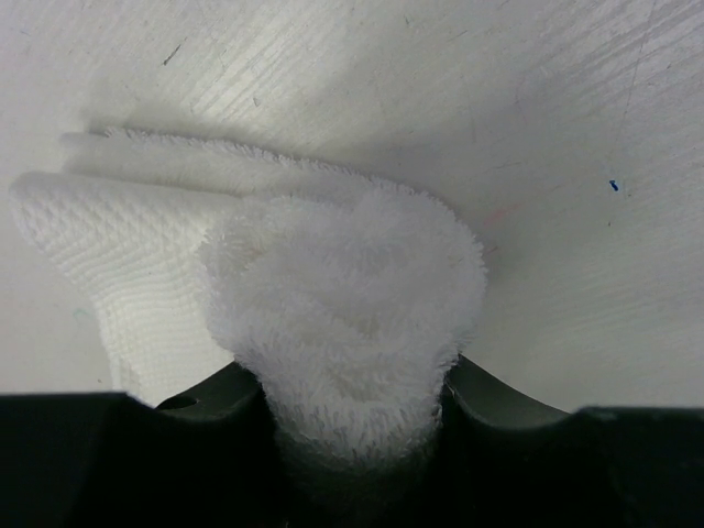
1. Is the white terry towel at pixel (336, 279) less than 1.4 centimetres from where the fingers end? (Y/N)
N
